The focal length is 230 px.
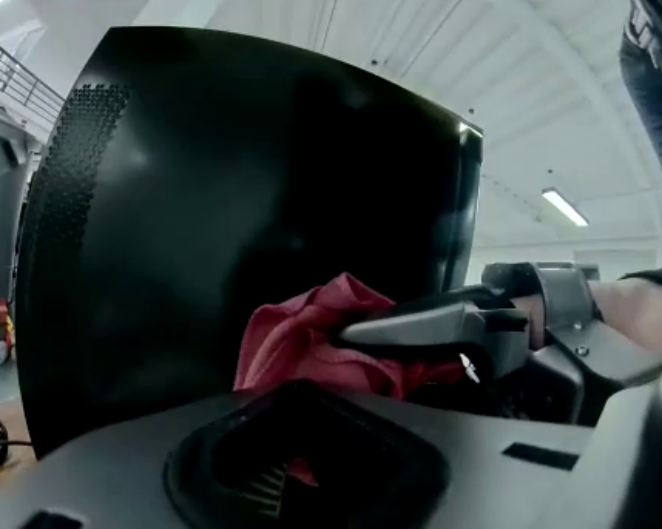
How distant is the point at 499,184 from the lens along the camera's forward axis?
303.7 centimetres

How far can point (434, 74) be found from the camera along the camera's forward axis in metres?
1.66

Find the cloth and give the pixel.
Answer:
(312, 341)

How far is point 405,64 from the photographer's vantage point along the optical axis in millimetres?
1633

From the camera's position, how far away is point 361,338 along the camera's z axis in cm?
13.2

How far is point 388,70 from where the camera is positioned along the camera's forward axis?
5.719 feet
